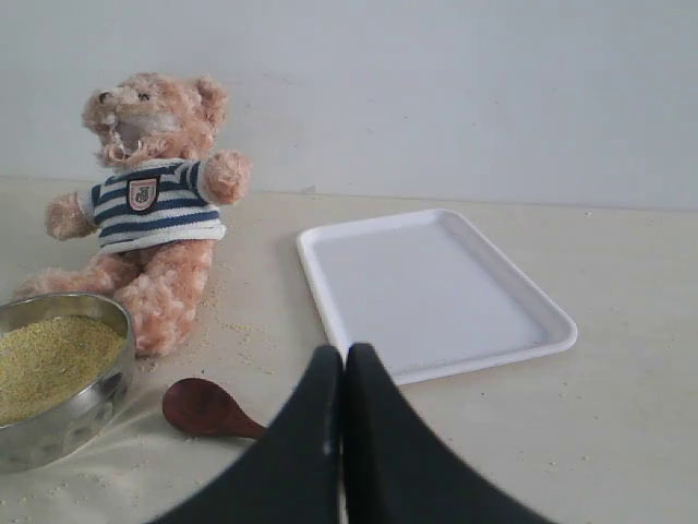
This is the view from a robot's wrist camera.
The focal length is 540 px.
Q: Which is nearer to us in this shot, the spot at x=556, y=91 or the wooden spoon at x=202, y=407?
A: the wooden spoon at x=202, y=407
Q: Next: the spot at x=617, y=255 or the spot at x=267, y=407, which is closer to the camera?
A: the spot at x=267, y=407
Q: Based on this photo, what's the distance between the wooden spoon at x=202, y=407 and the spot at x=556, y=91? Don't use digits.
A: four hundred eighty-four millimetres
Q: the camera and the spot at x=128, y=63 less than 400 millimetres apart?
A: no
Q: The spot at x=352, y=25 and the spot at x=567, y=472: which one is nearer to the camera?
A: the spot at x=567, y=472
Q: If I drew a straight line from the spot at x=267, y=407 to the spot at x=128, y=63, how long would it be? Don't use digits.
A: four hundred ninety-eight millimetres
